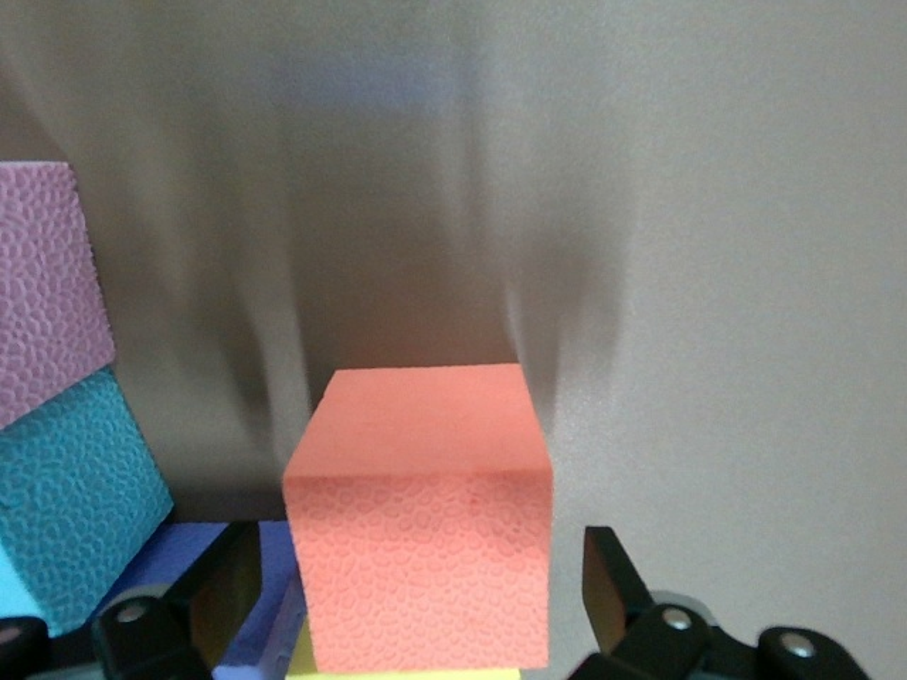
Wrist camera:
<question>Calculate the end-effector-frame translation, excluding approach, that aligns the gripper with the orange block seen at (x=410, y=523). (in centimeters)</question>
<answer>left: 0.0, then up: 2.7</answer>
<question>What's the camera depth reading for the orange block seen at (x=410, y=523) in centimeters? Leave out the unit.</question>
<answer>12.2</answer>
